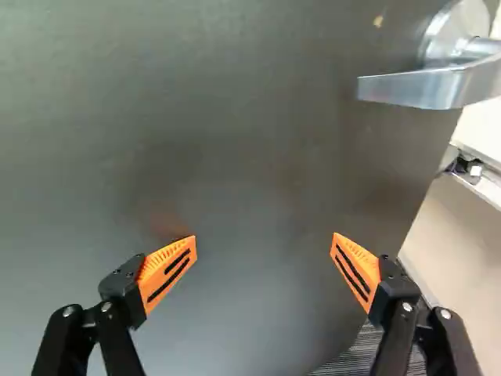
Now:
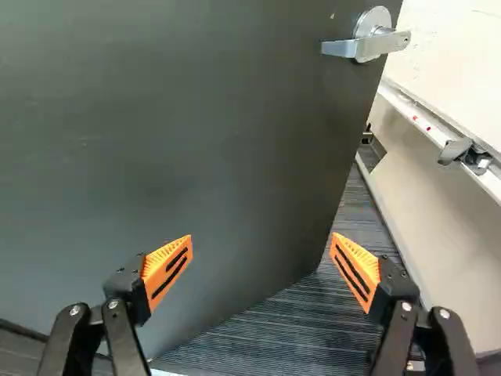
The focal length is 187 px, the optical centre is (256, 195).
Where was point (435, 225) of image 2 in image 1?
[436, 237]
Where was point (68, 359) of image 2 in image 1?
on the gripper
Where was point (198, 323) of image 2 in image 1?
out of view
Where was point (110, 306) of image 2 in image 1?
on the gripper
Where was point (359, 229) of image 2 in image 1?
hidden
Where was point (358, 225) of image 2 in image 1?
hidden
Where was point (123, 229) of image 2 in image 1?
hidden
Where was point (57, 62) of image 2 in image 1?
out of view
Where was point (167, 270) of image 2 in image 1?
on the gripper
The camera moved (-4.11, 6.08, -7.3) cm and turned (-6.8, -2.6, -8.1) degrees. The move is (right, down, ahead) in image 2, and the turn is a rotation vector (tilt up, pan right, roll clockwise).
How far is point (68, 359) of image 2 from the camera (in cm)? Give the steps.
Match in image 1: it moves with the camera, so can't triangulate
Depth: about 7.7 cm
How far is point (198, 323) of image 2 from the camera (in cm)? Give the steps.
Match in image 1: out of view, so can't triangulate
Depth: about 72.5 cm
